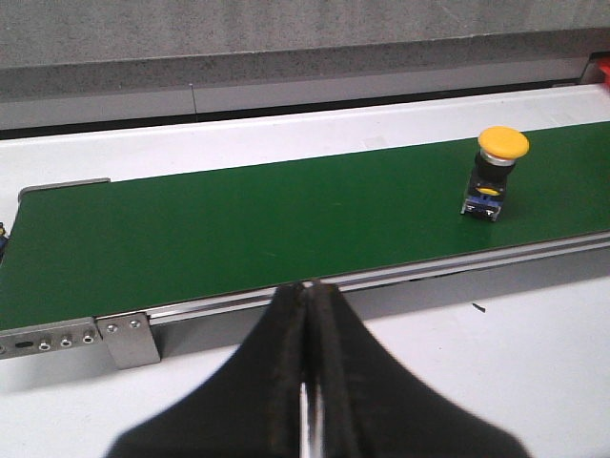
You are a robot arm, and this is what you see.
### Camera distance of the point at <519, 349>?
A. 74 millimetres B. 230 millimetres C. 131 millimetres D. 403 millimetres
D

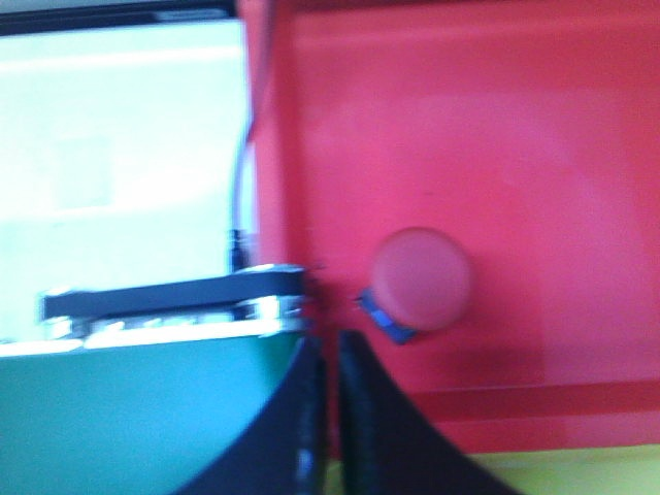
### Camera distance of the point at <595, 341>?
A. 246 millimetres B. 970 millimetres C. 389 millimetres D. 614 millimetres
A

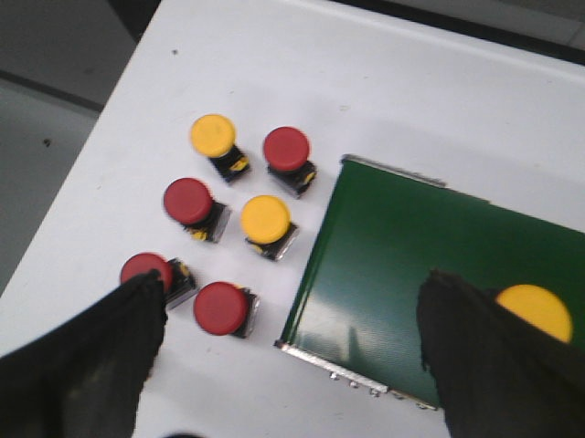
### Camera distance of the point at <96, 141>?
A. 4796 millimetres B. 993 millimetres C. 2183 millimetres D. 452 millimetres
D

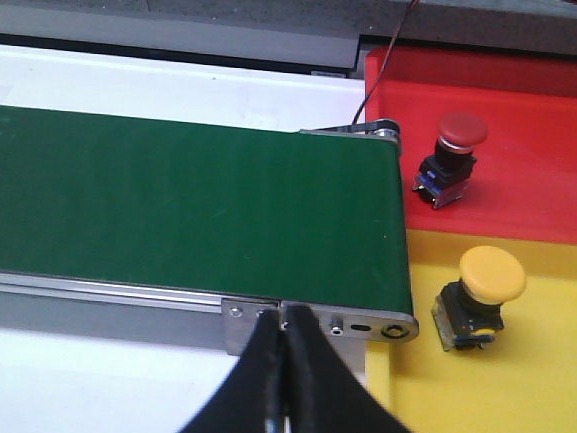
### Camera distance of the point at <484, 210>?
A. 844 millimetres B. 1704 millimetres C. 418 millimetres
C

